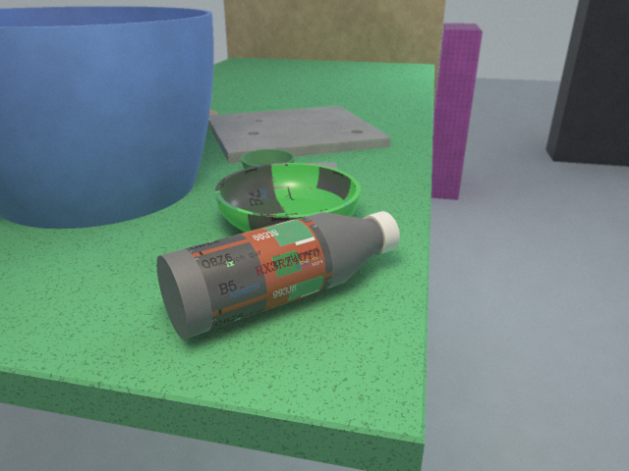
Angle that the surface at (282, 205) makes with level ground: 0°
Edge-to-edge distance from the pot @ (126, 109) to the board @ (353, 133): 4 cm
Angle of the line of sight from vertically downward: 63°
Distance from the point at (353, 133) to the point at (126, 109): 33 cm
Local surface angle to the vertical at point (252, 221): 8°
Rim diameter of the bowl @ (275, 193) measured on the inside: 12 cm
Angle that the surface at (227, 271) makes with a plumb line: 45°
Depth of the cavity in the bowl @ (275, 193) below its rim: 3 cm
